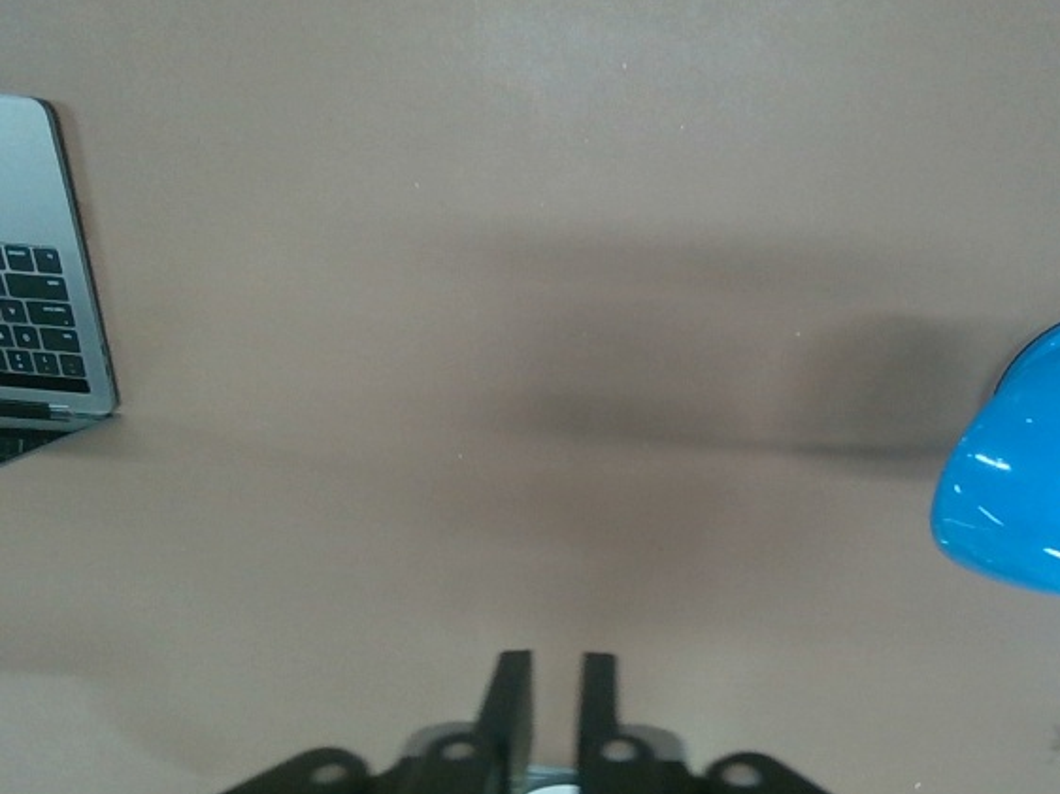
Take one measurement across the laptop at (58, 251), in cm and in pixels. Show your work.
Physical size ≈ 21.8 cm
Opposite edges: (58, 123), (58, 438)
Size in the image = 438 − 123 = 315 px
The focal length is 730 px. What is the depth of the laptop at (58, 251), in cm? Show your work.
Distance from the camera = focal length × physical size / size in the image = 730 × 21.8 / 315 = 50.5 cm
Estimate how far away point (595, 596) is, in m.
0.583
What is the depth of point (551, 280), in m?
0.482
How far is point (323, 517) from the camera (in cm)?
56.4
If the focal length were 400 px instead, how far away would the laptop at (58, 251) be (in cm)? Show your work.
Distance from the camera = focal length × physical size / size in the image = 400 × 21.8 / 315 = 27.7 cm
